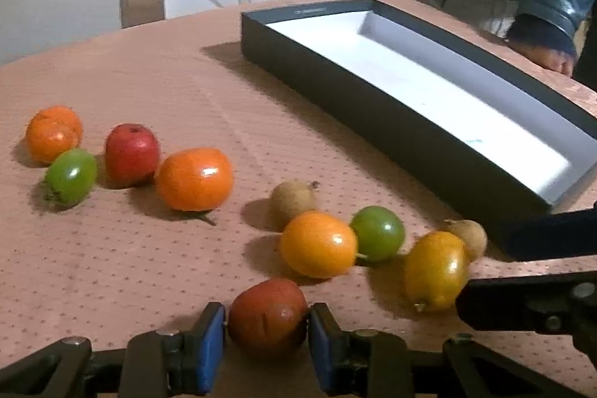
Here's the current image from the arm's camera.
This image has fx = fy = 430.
Looking at the image, the dark box at x=489, y=137 is positioned relative to the green fruit at x=377, y=227 in this vertical direction: up.
Horizontally in the image, the red apple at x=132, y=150 is, relative to the dark box at x=489, y=137, to the left.
Horizontally in the image, the dark box at x=489, y=137 is, relative to the green fruit at x=377, y=227, to the right.
